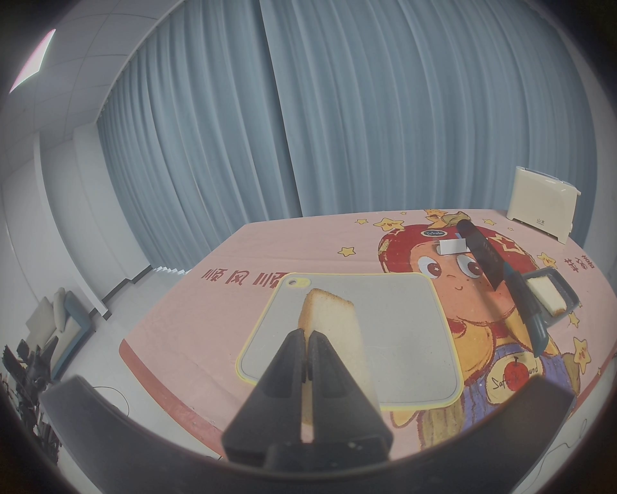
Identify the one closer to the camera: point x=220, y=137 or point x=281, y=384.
The nearer one is point x=281, y=384.
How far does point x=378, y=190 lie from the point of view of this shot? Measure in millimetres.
Point x=378, y=190 sits about 910 mm away.
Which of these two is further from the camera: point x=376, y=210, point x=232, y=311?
Probably point x=376, y=210.
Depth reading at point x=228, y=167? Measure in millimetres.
Its depth is about 1054 mm.
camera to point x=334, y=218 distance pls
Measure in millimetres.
Somewhere near 524 mm.
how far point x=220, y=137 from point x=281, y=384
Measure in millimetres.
Straight line: 1336 mm.
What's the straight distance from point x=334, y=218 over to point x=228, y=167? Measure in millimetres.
roughly 971 mm
